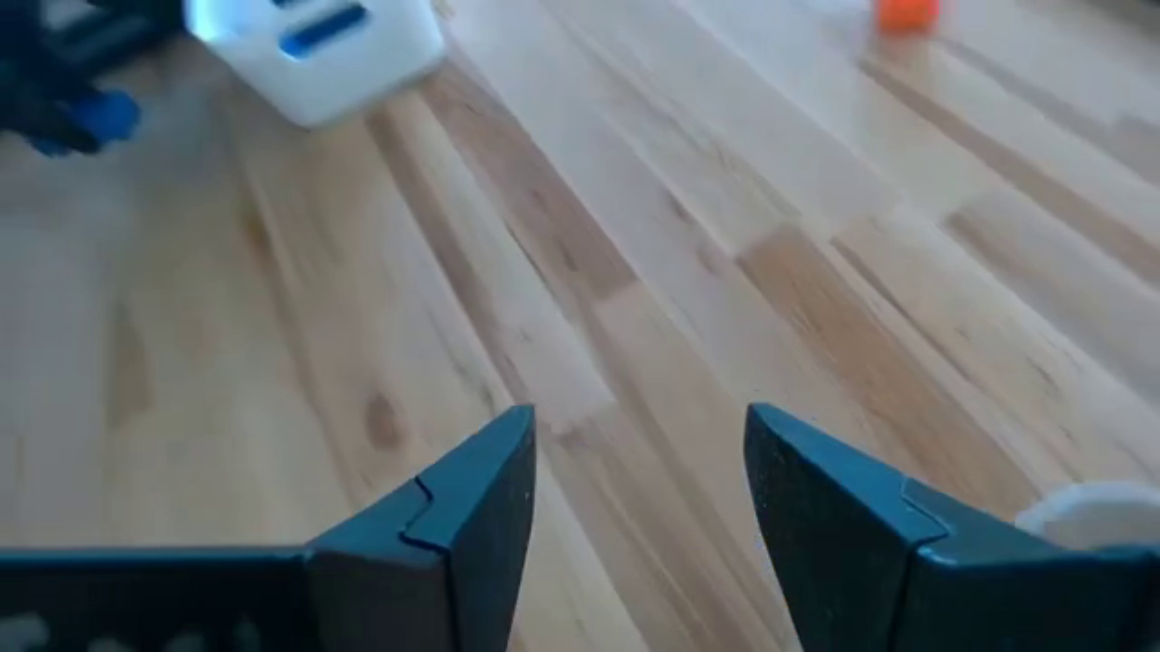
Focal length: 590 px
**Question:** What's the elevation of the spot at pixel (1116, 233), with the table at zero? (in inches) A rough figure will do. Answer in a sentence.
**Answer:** Relative to the table, the height of the spot at pixel (1116, 233) is 0 inches.

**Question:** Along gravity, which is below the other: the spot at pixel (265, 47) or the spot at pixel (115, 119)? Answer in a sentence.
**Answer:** Of the spot at pixel (265, 47) and the spot at pixel (115, 119), the spot at pixel (115, 119) is lower.

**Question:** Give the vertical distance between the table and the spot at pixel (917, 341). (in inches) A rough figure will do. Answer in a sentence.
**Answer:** Measured up from the table, the spot at pixel (917, 341) is at 0 inches.

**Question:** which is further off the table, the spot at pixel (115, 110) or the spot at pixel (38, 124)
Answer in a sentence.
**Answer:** Of the spot at pixel (115, 110) and the spot at pixel (38, 124), the spot at pixel (38, 124) is higher.

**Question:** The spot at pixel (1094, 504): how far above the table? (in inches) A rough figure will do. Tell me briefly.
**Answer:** The spot at pixel (1094, 504) is 3 inches above the table.

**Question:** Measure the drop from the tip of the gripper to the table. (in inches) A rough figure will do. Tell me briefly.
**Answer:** The fingertips are 6 inches off the table.

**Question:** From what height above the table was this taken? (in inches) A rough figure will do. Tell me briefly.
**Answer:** The camera is 10 inches above the table.

